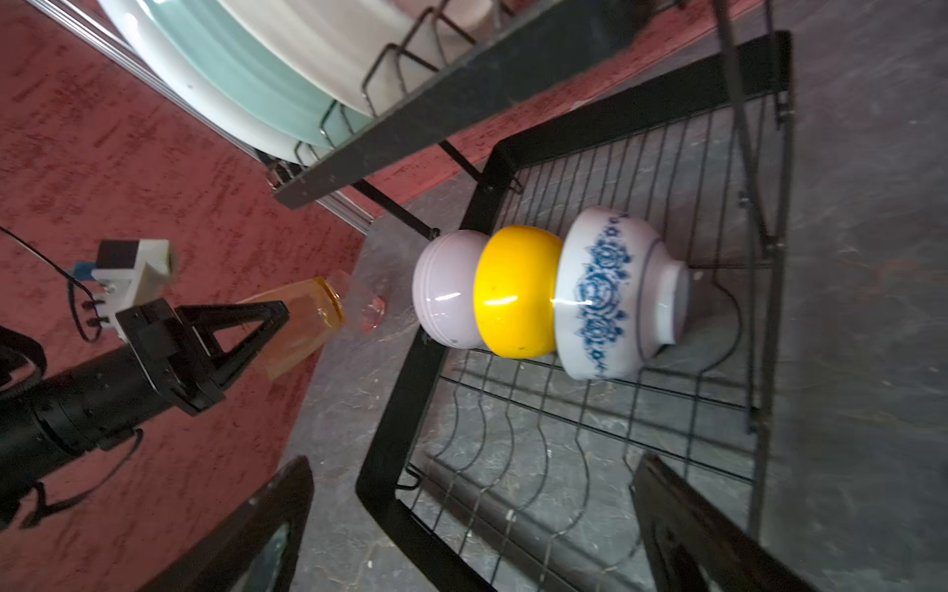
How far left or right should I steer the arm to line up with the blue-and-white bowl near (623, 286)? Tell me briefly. Maybe 8.9 cm to the right.
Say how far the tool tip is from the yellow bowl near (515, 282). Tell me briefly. My estimate: 16.3 cm.
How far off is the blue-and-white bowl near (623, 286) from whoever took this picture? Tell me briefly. Close to 18.7 cm.
